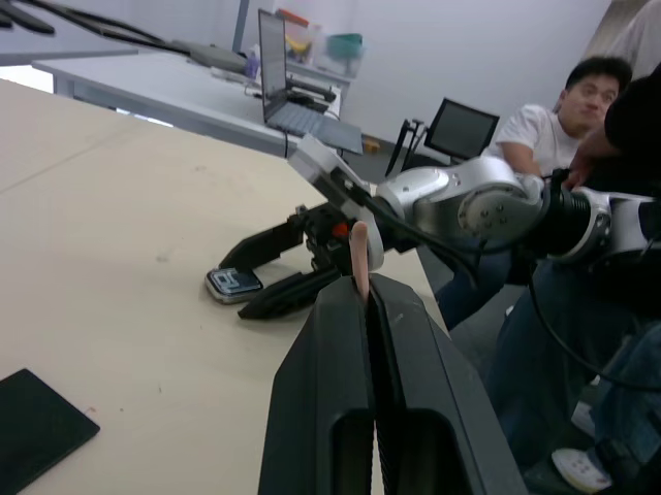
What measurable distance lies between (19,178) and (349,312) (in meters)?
0.410

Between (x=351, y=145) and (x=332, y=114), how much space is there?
1.000 ft

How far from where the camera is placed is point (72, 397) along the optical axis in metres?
0.205

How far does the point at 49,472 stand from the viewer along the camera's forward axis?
17.5cm

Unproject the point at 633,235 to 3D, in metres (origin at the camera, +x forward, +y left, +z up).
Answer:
(0.307, -0.231, 0.010)

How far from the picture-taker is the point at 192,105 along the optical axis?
878 millimetres

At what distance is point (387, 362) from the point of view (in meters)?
0.067

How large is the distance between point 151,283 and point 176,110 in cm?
66.9

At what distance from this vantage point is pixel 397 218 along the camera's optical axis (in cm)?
29.1

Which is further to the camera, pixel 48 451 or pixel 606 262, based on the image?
pixel 606 262

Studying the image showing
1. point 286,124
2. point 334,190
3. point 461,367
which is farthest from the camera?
point 286,124

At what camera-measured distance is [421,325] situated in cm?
7.3

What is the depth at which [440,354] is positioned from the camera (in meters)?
0.068

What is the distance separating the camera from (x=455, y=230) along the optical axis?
1.014 feet

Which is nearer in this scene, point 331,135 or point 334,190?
point 334,190

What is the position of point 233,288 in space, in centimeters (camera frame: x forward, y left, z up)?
(30.1, 7.1, -3.0)

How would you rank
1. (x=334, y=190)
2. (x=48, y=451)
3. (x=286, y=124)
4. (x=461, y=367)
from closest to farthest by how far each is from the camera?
(x=461, y=367) < (x=48, y=451) < (x=334, y=190) < (x=286, y=124)

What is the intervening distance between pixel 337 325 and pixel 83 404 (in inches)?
7.62

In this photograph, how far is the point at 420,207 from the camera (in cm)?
30.2

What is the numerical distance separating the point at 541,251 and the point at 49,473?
35.3cm

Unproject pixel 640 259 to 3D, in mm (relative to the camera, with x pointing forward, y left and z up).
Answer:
(304, -235, -8)

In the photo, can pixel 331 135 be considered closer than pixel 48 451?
No

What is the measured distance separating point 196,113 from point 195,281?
0.646 metres
